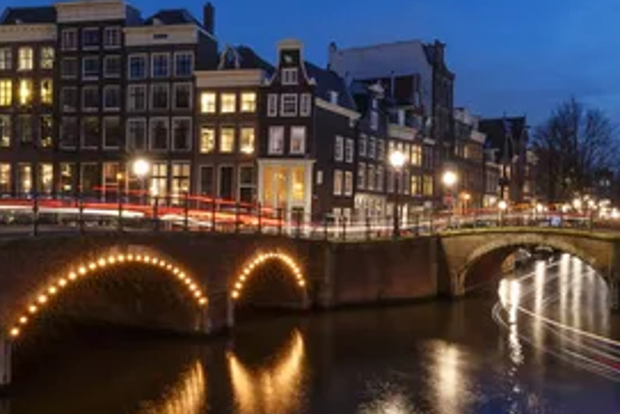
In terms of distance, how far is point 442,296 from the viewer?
153 feet

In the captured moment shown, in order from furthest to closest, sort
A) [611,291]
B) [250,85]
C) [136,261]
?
1. [250,85]
2. [611,291]
3. [136,261]

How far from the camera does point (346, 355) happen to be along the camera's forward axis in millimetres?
28884

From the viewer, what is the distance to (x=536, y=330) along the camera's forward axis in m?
36.2

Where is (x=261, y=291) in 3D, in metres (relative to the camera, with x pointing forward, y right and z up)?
(40.71, -2.42, -4.20)

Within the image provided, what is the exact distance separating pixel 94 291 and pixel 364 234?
16.9 meters

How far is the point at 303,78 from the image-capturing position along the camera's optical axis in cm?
5547

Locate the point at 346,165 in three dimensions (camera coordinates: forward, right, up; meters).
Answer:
(61.38, 2.57, 2.99)

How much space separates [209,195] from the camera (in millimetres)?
57315

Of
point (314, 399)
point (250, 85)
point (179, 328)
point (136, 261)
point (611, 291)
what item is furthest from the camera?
point (250, 85)

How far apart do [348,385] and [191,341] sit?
8815mm

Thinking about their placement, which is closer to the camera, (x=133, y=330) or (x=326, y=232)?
(x=133, y=330)

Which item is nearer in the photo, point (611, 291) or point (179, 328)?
point (179, 328)

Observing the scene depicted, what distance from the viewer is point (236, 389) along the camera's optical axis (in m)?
23.2

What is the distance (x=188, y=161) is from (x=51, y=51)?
13.3 meters

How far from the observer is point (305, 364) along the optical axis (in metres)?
27.1

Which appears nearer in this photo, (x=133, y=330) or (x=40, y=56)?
(x=133, y=330)

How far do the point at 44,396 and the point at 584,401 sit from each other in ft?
47.3

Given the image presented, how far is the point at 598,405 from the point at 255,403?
895 cm

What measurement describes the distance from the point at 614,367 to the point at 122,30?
42505 mm

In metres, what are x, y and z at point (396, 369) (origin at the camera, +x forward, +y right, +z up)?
(26.49, 2.73, -5.19)

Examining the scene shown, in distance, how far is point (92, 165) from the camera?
5925cm

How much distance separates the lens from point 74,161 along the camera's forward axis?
59.3 m
